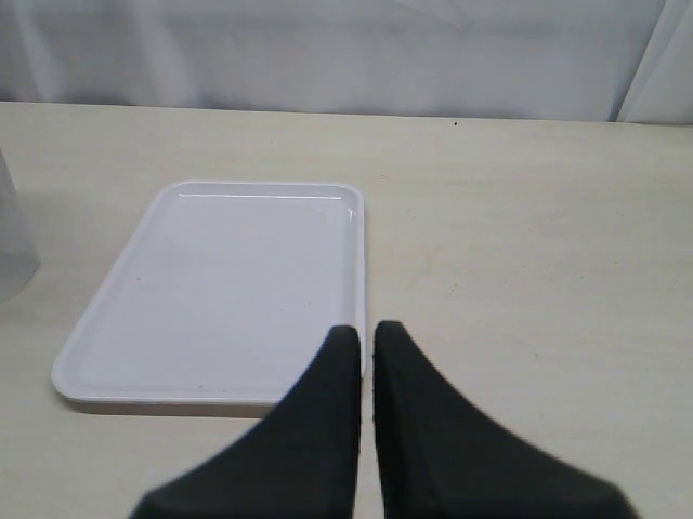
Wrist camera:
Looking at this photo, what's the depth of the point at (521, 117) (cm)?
About 72.8 cm.
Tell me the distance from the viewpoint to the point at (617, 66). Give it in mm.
About 679 mm.
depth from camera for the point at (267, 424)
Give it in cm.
About 7.4 cm.
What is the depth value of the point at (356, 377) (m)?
About 0.094 m.
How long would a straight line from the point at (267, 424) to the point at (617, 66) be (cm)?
About 74.1 cm.
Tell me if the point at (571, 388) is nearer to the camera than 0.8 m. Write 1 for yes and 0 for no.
1
